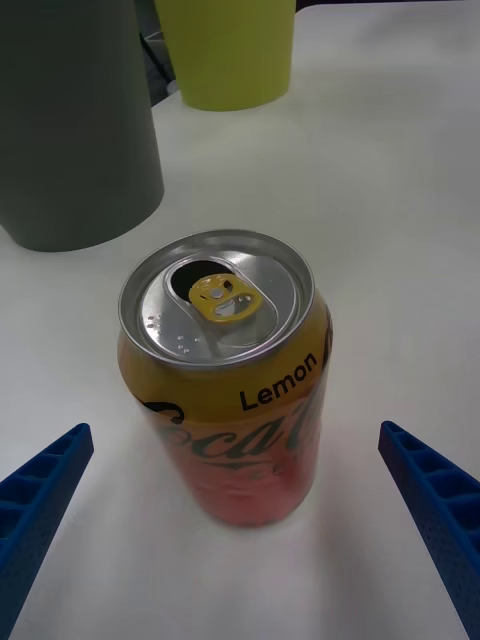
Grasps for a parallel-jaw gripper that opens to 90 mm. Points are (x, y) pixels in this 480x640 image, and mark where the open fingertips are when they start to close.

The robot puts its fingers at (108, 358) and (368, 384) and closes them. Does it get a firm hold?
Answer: Yes

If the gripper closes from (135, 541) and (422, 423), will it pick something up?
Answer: No

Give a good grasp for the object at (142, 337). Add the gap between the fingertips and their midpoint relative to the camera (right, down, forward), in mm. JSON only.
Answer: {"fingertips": [[99, 385], [353, 338]], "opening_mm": 85, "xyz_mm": [-3, 13, 130]}

